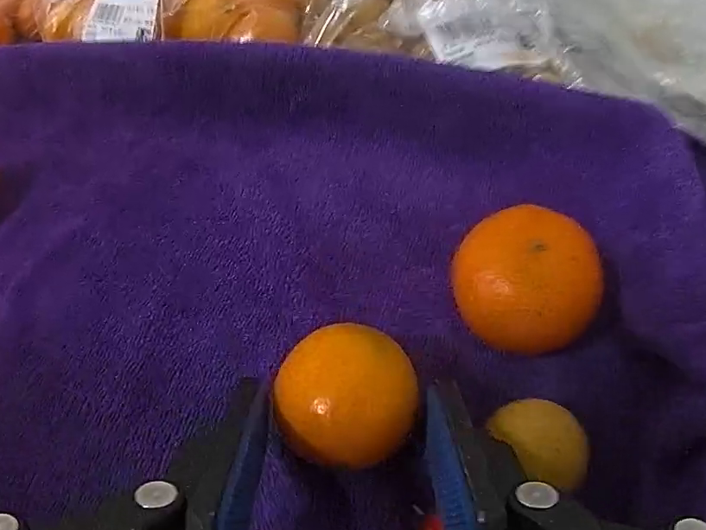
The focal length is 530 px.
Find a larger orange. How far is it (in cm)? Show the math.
Position in the image: (524, 273)
Opposite edges: (504, 209), (551, 350)
Size in pixels = √((551 − 504)² + (350 − 209)²) = 149 px
Physical size ≈ 3.9 cm
Depth = focal length × physical size / size in pixels = 530 × 3.9 / 149 = 13.9 cm
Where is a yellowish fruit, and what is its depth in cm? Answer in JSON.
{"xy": [549, 441], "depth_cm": 10.6}
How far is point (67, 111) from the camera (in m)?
0.209
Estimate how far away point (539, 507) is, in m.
0.073
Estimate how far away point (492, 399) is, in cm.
13.5
